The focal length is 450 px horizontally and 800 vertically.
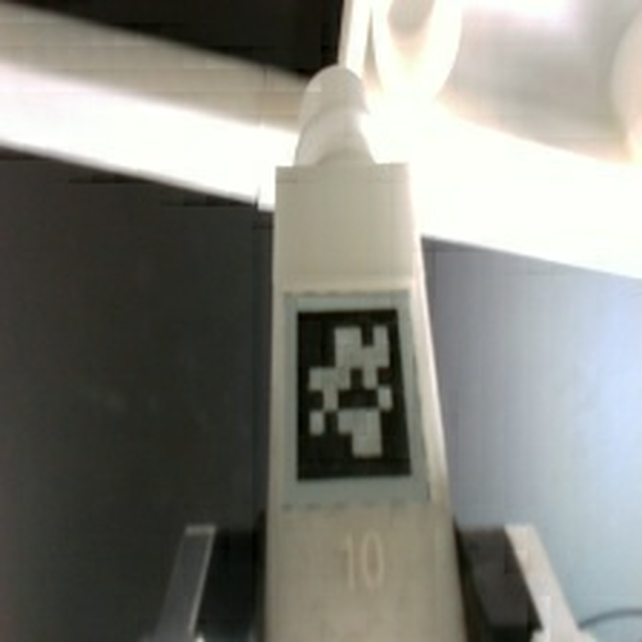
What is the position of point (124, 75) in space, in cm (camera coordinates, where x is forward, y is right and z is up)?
(18.6, -8.2, 5.5)

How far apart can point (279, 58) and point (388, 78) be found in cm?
5.3

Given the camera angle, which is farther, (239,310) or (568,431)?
(568,431)

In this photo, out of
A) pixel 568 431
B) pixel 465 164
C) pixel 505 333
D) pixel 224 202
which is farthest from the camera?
pixel 568 431

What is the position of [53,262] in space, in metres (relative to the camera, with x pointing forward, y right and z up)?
(0.243, -0.146, 0.016)

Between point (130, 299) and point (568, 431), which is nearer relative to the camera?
point (130, 299)

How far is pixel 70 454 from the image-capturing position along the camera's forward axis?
0.297m

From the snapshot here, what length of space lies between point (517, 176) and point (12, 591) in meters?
0.390

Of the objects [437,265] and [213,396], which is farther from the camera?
[213,396]

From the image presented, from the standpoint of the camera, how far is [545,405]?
297 mm

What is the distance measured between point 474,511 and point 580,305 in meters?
0.116

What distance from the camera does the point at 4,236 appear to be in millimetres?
236

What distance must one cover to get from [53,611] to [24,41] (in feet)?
0.920

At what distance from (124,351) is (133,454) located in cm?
5.2

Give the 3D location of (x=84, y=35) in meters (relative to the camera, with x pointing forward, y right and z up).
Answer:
(0.192, -0.102, 0.067)

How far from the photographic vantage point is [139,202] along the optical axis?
232 mm

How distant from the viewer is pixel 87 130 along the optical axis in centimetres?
18.4

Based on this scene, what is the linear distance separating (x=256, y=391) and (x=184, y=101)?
0.123 meters

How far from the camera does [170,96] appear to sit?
0.610 ft

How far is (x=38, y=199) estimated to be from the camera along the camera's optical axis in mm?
229

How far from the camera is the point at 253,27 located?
0.200 m

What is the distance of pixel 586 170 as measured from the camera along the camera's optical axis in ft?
0.671

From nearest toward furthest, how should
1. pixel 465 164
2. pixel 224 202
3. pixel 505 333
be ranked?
pixel 465 164
pixel 224 202
pixel 505 333
